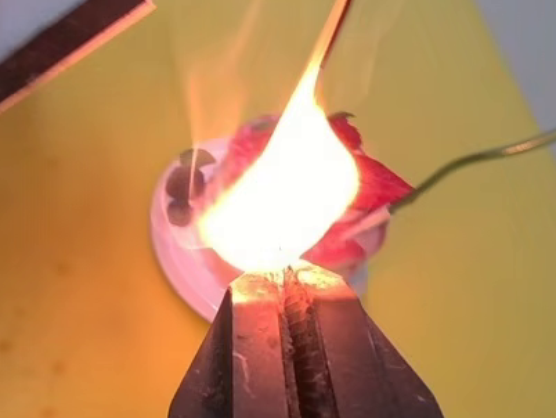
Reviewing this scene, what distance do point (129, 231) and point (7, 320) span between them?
0.242ft

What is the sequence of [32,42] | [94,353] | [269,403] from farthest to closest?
1. [94,353]
2. [32,42]
3. [269,403]

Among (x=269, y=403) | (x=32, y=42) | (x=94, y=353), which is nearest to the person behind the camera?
(x=269, y=403)

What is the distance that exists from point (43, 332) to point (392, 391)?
0.680 feet

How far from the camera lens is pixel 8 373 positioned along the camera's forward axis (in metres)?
0.22

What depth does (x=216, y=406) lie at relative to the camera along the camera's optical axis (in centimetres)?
6.6

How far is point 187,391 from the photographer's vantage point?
0.07 m

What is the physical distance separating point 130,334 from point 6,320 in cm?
5.6

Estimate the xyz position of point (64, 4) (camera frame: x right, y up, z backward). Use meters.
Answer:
(-0.058, 0.055, -0.143)

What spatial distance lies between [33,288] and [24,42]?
137 mm

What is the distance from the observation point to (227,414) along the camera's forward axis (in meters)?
0.06

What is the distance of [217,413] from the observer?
0.07 metres

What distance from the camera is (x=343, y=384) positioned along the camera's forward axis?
0.220 feet

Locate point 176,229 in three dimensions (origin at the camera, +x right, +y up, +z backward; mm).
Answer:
(-52, -10, -273)

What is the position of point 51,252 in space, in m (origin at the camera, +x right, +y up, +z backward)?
(-0.110, -0.021, -0.254)

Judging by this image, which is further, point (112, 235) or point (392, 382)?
point (112, 235)

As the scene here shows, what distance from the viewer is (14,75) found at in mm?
142

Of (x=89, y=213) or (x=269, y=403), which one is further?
(x=89, y=213)

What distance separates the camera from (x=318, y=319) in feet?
0.26

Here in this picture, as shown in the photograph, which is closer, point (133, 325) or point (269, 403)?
point (269, 403)

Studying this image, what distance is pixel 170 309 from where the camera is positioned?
0.872 ft

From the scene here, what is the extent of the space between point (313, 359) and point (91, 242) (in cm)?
21.5
